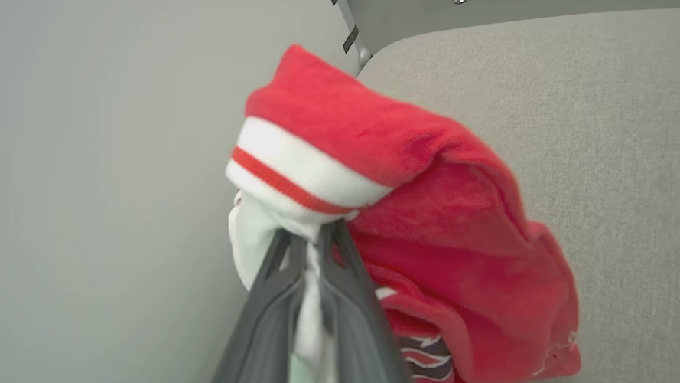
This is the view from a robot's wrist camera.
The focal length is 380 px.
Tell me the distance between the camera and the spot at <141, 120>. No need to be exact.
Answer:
Its depth is about 0.41 m.
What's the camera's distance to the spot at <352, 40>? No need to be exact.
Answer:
0.70 m.
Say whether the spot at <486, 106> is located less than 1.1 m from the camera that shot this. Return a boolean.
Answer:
true
